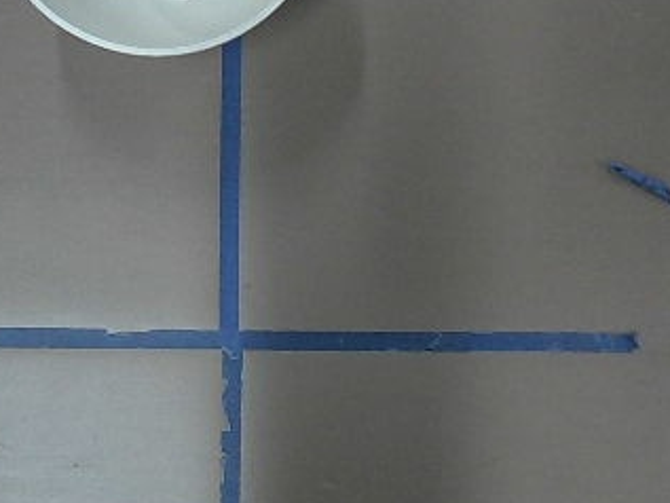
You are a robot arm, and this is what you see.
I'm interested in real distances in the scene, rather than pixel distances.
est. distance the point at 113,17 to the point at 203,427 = 0.207 m
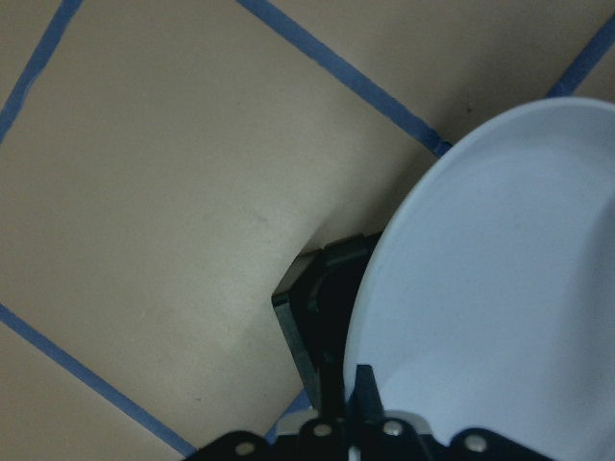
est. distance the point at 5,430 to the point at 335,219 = 0.255 m
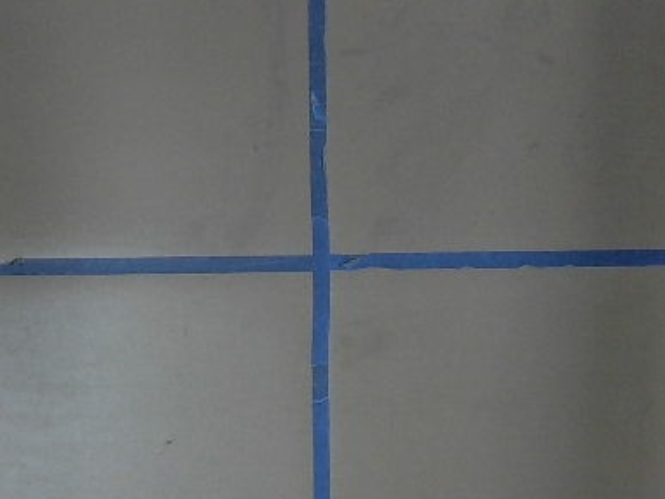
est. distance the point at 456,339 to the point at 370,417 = 0.071 m
